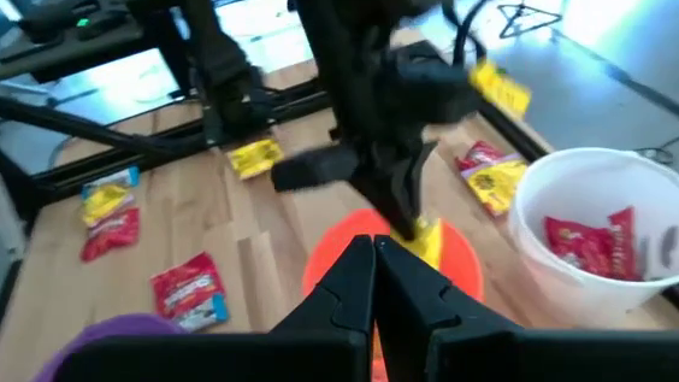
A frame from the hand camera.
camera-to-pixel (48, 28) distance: 38.6 in
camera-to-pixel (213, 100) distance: 24.3 in
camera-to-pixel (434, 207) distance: 19.9 in
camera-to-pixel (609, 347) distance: 1.4 in
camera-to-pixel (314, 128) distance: 25.9 in
